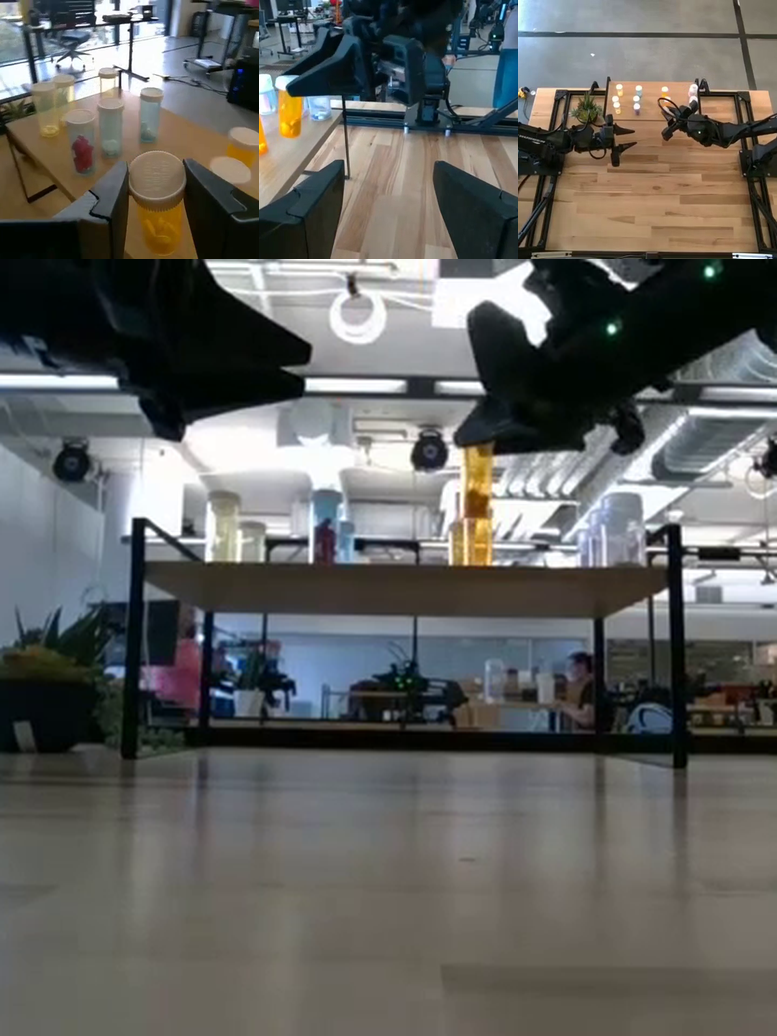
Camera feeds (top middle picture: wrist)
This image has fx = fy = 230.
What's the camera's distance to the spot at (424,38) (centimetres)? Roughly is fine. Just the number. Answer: 23
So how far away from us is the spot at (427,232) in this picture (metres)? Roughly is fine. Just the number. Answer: 0.36
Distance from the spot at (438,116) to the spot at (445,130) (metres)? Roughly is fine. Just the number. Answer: 0.05
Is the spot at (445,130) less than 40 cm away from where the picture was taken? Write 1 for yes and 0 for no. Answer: 0
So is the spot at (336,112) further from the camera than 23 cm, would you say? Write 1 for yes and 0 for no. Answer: 1
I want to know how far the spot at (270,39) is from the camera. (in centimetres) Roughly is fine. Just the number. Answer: 494
